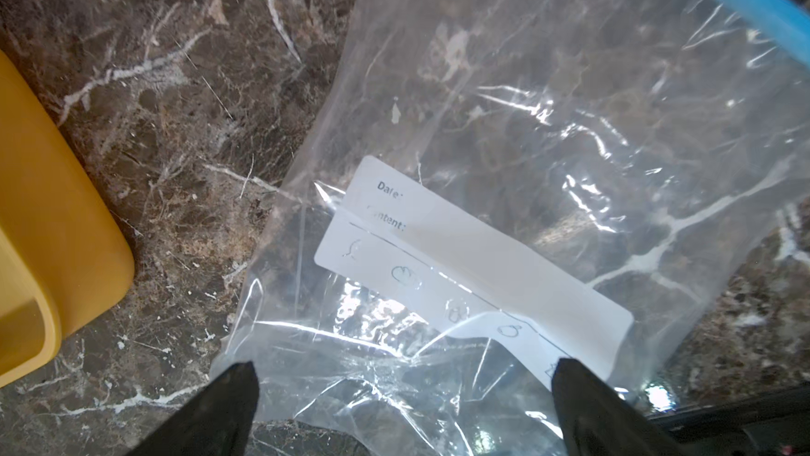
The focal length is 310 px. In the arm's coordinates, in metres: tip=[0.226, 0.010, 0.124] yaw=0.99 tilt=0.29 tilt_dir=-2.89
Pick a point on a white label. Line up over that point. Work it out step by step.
White label: pixel (401, 240)
Where the gripper would land: (429, 288)
Offset right in the image ≈ -0.014 m
Offset up in the image ≈ 0.018 m
Image right, in the arm's axes = (cos(yaw), sin(yaw)) = (cos(0.99), sin(0.99)) = (0.549, 0.836)
Image up, in the arm's axes = (-sin(yaw), cos(yaw)) = (-0.836, 0.549)
Move = offset right × image right + offset up × image up = -0.014 × (0.549, 0.836) + 0.018 × (-0.836, 0.549) = (-0.023, -0.002) m
Target = tip + move = (0.226, 0.010) + (-0.023, -0.002) = (0.203, 0.008) m
Distance to move = √((-0.023)² + (-0.002)²) = 0.023 m
Lined up to begin with (within 0.02 m)? 0.023 ≥ 0.02, so no
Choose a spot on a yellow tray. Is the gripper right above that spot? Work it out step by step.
Yellow tray: pixel (46, 254)
Where the gripper would land: (429, 288)
Offset right in the image ≈ -0.254 m
Offset up in the image ≈ -0.012 m, after correcting for the viewing angle (in raw pixels, the point is above the landing spot)
Image right, in the arm's axes = (cos(yaw), sin(yaw)) = (cos(0.99), sin(0.99)) = (0.549, 0.836)
Image up, in the arm's axes = (-sin(yaw), cos(yaw)) = (-0.836, 0.549)
Move = offset right × image right + offset up × image up = -0.254 × (0.549, 0.836) + (-0.012) × (-0.836, 0.549) = (-0.129, -0.219) m
Target = tip + move = (0.226, 0.010) + (-0.129, -0.219) = (0.097, -0.209) m
Distance to move = √((-0.129)² + (-0.219)²) = 0.254 m
Lined up (within 0.02 m)? 0.254 ≥ 0.02, so no
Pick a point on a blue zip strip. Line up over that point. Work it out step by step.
Blue zip strip: pixel (764, 7)
Where the gripper would land: (429, 288)
Offset right in the image ≈ 0.139 m
Offset up in the image ≈ 0.115 m
Image right, in the arm's axes = (cos(yaw), sin(yaw)) = (cos(0.99), sin(0.99)) = (0.549, 0.836)
Image up, in the arm's axes = (-sin(yaw), cos(yaw)) = (-0.836, 0.549)
Move = offset right × image right + offset up × image up = 0.139 × (0.549, 0.836) + 0.115 × (-0.836, 0.549) = (-0.020, 0.179) m
Target = tip + move = (0.226, 0.010) + (-0.020, 0.179) = (0.206, 0.189) m
Distance to move = √((-0.020)² + 0.179²) = 0.180 m
Lined up to begin with (within 0.02 m)? 0.180 ≥ 0.02, so no
